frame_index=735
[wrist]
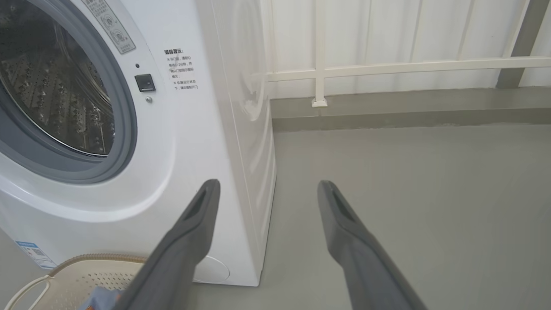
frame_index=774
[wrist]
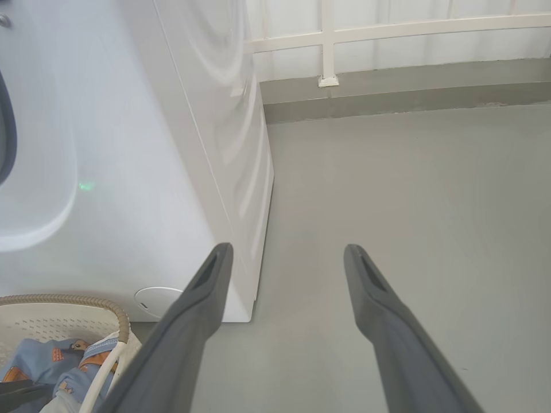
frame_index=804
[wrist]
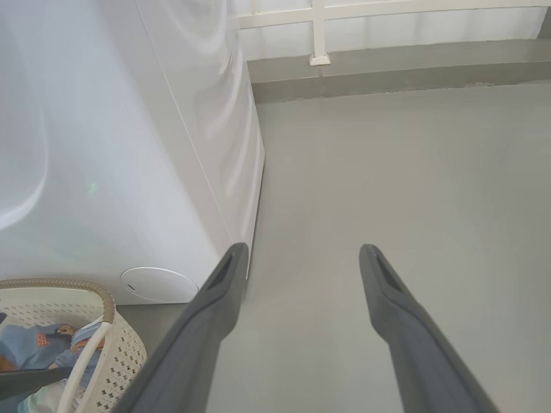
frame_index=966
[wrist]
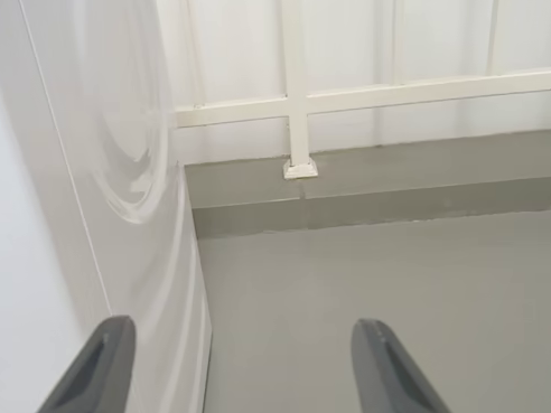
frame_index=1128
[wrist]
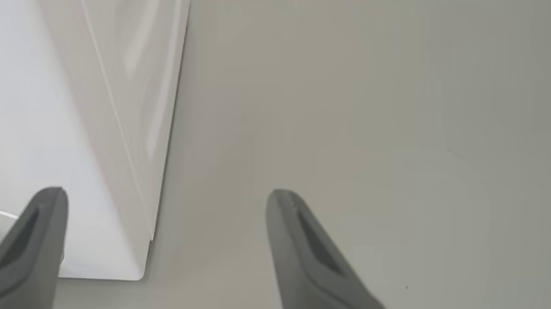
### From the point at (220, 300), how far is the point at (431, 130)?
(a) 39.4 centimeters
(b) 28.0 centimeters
b

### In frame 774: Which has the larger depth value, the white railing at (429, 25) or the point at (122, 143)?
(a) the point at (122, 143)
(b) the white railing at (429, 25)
b

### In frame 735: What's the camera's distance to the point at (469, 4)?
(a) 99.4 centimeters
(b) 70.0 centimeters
a

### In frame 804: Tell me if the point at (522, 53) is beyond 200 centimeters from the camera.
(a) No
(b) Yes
a

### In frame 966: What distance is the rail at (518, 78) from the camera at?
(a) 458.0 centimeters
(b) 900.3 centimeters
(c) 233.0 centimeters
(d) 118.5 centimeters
d

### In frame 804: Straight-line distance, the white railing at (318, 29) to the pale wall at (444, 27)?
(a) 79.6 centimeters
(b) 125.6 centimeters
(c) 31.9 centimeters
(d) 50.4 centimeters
d

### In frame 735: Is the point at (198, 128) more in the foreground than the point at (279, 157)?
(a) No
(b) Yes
b

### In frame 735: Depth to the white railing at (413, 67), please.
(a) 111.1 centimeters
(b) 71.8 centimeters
a

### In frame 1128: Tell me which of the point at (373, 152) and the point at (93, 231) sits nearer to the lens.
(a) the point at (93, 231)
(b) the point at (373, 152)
a

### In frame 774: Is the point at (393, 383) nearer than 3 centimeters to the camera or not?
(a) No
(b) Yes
a

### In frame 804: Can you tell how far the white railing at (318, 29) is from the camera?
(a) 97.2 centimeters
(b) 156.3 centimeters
a

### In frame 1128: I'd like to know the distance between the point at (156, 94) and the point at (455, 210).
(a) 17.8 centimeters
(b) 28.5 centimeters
b

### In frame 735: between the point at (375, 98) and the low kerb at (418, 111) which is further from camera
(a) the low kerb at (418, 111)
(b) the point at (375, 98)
b

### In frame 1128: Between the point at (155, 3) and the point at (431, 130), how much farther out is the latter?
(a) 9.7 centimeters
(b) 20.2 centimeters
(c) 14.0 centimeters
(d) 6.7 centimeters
a

